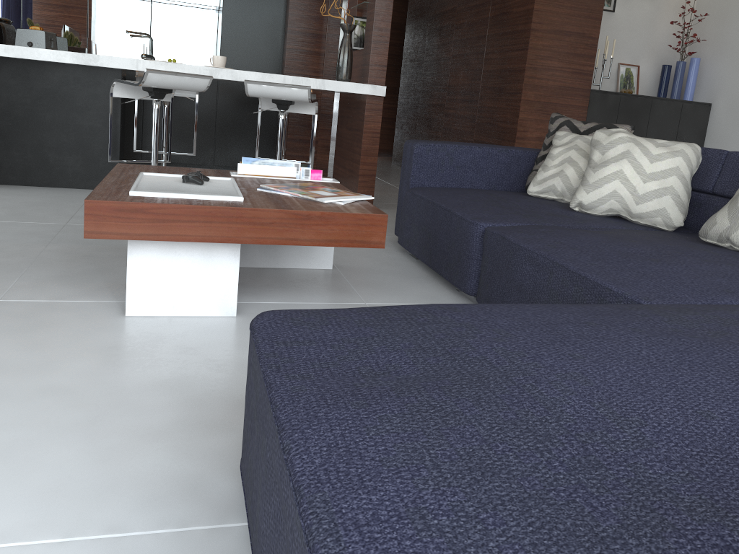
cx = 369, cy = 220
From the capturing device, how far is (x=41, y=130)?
3.57 meters

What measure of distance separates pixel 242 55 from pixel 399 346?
4.51 metres

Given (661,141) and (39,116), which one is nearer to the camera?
(661,141)

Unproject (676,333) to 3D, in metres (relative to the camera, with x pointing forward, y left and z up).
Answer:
(1.05, -0.50, -0.19)

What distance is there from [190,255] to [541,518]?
4.61 feet

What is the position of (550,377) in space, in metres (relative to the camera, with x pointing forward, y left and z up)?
(0.82, -0.23, -0.20)

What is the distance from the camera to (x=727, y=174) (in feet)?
7.49

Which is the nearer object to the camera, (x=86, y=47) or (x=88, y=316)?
(x=88, y=316)

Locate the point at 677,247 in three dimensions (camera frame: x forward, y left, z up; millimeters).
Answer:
(1847, -892, -78)

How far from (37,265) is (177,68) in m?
1.67

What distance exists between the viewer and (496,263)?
2001 millimetres

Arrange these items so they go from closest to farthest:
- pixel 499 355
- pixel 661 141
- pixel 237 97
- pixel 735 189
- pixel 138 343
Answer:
pixel 499 355 < pixel 138 343 < pixel 735 189 < pixel 661 141 < pixel 237 97

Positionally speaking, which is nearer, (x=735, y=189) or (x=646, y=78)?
(x=735, y=189)

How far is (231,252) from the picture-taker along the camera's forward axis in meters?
1.82

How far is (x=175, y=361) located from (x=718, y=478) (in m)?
1.21

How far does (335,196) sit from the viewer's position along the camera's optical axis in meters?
1.97

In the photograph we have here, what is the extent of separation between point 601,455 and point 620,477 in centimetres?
4

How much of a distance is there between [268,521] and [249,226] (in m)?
1.05

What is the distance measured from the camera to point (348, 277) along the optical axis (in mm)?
2393

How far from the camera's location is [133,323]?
1.73m

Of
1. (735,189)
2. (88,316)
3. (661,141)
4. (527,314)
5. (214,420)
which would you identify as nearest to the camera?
(527,314)

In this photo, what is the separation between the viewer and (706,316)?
3.82 feet

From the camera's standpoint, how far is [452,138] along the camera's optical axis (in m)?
5.70
